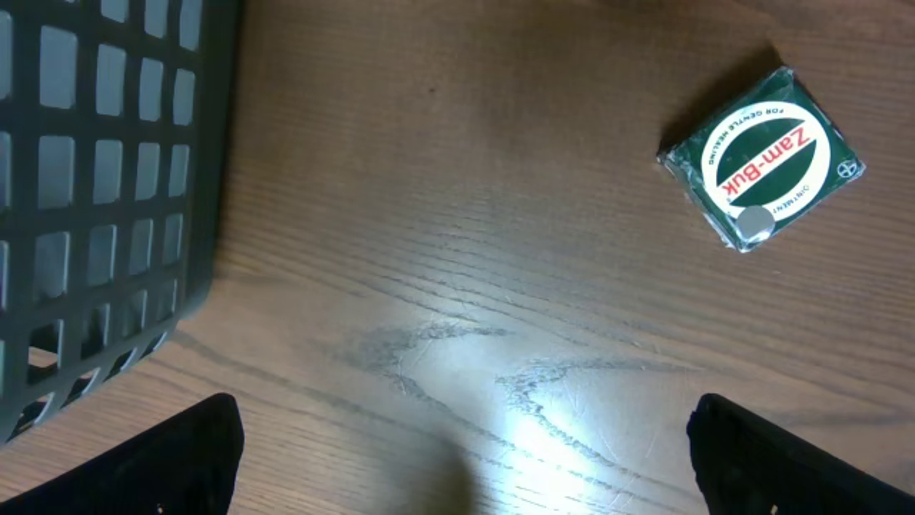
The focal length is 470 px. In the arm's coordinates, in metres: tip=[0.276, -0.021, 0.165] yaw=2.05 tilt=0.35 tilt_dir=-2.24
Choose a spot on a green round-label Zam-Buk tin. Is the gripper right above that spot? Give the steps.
Green round-label Zam-Buk tin: pixel (767, 158)
Spot straight below the gripper: (504, 274)
Gap right in the picture ≈ 0.121 m
Gap up in the picture ≈ 0.064 m
Picture right, in the arm's axes = (cos(yaw), sin(yaw)) = (cos(2.05), sin(2.05)) = (-0.461, 0.887)
Picture up, in the arm's axes = (-sin(yaw), cos(yaw)) = (-0.887, -0.461)
Move = gap right · picture right + gap up · picture up = 0.121 · (-0.461, 0.887) + 0.064 · (-0.887, -0.461) = (-0.113, 0.078) m
New position = tip + move = (0.276, -0.021) + (-0.113, 0.078) = (0.163, 0.057) m
Length of the move = √((-0.113)² + 0.078²) = 0.137 m
Lined up (within 0.02 m)? 0.137 ≥ 0.02, so no
